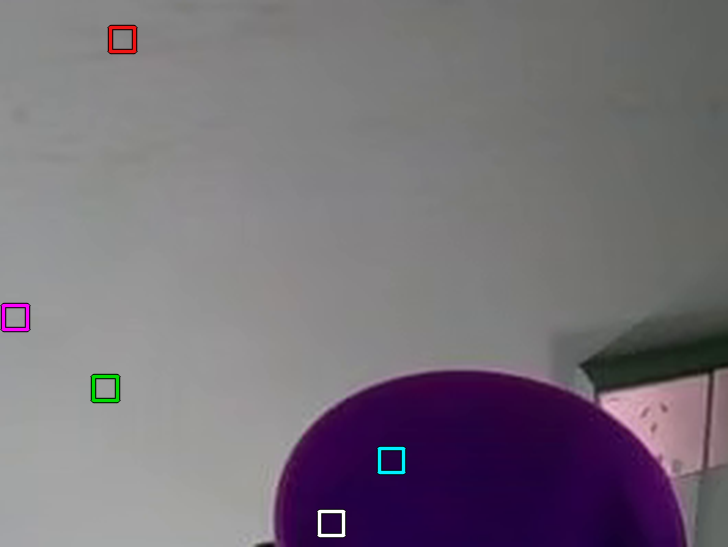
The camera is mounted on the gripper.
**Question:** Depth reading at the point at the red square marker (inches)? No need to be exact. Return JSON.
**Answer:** {"value_in": 19}

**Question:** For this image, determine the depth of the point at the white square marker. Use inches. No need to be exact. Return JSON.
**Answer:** {"value_in": 6}

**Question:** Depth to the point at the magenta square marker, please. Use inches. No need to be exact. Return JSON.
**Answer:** {"value_in": 20}

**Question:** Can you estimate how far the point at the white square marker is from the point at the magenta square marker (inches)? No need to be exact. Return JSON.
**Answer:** {"value_in": 15}

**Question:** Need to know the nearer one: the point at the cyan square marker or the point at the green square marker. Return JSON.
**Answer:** {"value": "point at the cyan square marker"}

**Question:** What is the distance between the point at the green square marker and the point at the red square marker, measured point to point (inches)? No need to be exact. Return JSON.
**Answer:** {"value_in": 7}

